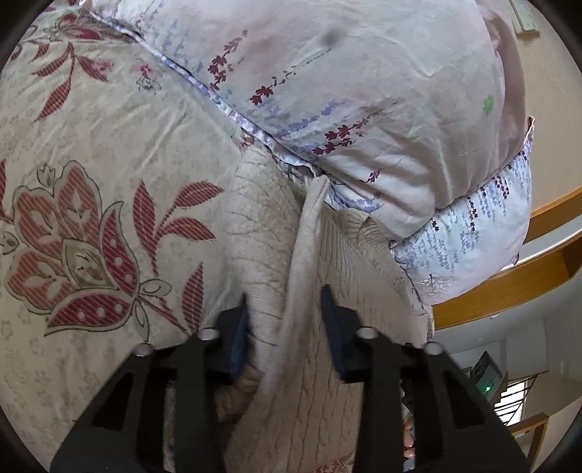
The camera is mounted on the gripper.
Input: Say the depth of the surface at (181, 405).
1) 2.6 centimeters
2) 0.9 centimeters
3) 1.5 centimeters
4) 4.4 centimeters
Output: 4)
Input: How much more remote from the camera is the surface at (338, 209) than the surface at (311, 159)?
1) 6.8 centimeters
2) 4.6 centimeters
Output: 2)
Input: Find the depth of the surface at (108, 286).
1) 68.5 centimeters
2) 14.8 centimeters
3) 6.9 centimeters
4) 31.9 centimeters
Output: 3)
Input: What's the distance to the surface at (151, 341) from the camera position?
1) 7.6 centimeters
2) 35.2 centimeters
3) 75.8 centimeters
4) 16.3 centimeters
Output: 1)
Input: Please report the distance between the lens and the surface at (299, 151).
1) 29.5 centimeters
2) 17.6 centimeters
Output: 2)
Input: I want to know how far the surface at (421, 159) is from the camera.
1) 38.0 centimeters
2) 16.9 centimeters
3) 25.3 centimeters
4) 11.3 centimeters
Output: 2)
